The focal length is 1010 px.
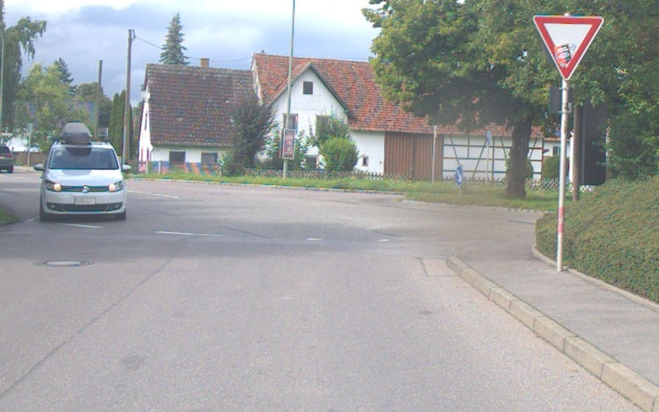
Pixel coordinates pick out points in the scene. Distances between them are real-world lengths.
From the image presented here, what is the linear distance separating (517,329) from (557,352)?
0.99m

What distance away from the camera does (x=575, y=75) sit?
12268 millimetres

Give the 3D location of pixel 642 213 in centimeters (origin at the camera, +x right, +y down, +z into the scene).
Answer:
(350, 8, 1120)

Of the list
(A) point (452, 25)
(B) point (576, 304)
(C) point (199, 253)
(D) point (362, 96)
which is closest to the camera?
(B) point (576, 304)

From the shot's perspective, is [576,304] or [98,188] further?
[98,188]

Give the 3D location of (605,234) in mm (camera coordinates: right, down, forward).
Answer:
(3096, 304, 11261)

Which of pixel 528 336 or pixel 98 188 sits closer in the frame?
pixel 528 336

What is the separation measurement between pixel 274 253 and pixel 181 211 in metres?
9.55

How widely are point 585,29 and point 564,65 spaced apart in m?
0.48

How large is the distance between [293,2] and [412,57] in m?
15.5

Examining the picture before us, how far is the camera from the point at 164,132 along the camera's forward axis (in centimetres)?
6521

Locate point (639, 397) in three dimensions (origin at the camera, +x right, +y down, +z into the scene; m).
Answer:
(1.97, 1.16, 6.39)

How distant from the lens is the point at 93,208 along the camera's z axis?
21.6m

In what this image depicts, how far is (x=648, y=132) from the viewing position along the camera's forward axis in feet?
44.1

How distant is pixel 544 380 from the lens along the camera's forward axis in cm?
699

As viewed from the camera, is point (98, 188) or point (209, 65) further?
point (209, 65)

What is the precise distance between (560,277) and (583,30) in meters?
2.86

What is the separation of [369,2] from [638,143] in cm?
1805

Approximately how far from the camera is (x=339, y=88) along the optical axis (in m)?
70.1

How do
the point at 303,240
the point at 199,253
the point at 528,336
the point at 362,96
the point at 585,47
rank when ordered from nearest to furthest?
1. the point at 528,336
2. the point at 585,47
3. the point at 199,253
4. the point at 303,240
5. the point at 362,96

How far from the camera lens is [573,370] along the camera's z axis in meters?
7.40

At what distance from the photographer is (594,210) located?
516 inches

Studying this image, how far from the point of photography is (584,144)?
1515 cm
